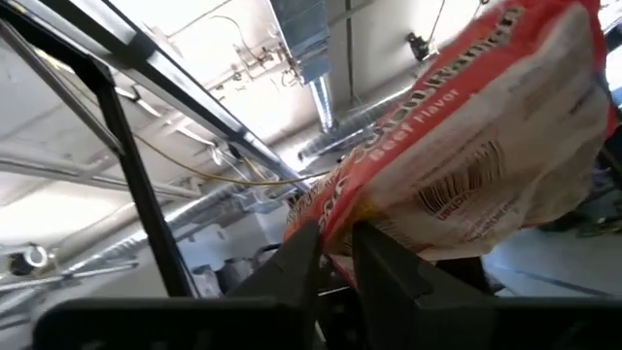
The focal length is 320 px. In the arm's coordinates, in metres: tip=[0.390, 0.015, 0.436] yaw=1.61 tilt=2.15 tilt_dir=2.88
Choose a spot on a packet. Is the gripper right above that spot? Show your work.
Packet: pixel (466, 166)
Going straight down, the gripper lands at: (338, 231)
Offset right in the picture ≈ 0.046 m
Offset up in the picture ≈ -0.012 m (as if seen from straight overhead; perspective puts the point's pixel above the landing spot)
Picture right, in the arm's axes = (cos(yaw), sin(yaw)) = (cos(1.61), sin(1.61)) = (-0.039, 0.999)
Picture up, in the arm's axes = (-sin(yaw), cos(yaw)) = (-0.999, -0.039)
Move = offset right × picture right + offset up × picture up = 0.046 × (-0.039, 0.999) + (-0.012) × (-0.999, -0.039) = (0.010, 0.046) m
New position = tip + move = (0.390, 0.015) + (0.010, 0.046) = (0.400, 0.061) m
Distance to move = √(0.010² + 0.046²) = 0.047 m
Lined up (within 0.02 m)? 0.047 ≥ 0.02, so no
